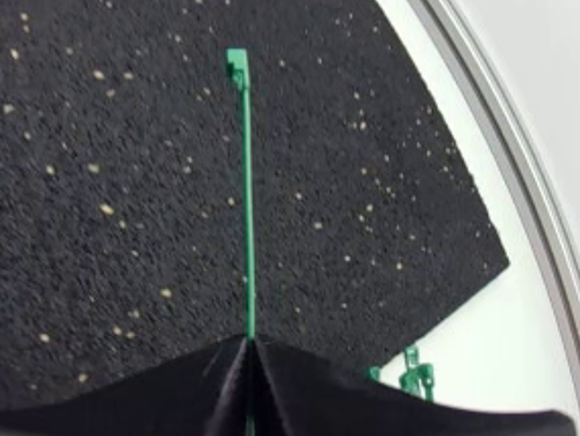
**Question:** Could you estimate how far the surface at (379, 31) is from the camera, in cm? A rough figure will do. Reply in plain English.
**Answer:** Looking through the camera, the surface at (379, 31) is about 43 centimetres away.

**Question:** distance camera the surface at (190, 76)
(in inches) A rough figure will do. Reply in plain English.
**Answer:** Looking through the camera, the surface at (190, 76) is about 12 inches away.

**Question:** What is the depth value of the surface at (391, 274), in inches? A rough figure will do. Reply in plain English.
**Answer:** The camera sees the surface at (391, 274) at a depth of 13 inches.

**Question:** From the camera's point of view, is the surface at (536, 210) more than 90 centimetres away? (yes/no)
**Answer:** no

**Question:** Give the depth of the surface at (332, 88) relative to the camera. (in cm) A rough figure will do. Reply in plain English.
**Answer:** The estimated depth of the surface at (332, 88) from the camera is 37 centimetres.

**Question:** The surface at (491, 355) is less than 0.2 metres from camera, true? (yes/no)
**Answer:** no

